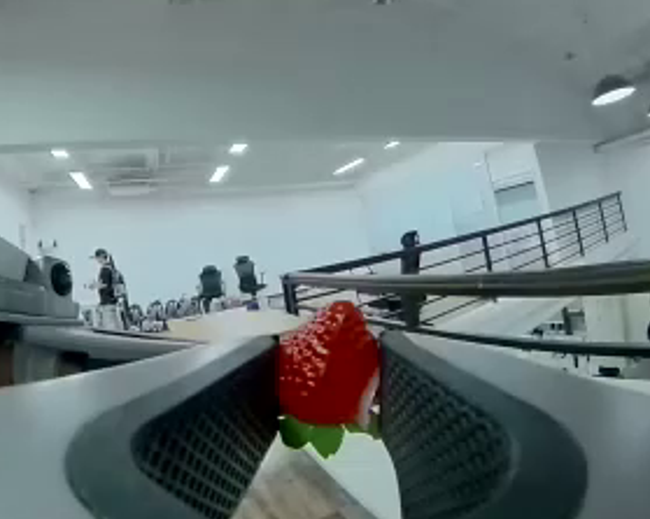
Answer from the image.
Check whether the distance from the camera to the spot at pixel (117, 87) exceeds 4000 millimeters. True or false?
False.

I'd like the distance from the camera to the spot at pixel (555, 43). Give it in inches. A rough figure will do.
Looks like 156 inches.

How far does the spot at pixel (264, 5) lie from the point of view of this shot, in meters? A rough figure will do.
I'd say 2.69 meters.

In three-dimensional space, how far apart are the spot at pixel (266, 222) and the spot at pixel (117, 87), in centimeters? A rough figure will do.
Looks like 587 centimeters.

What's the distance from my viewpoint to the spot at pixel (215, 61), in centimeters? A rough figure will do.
Looks like 259 centimeters.

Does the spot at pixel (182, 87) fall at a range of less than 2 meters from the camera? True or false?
False.

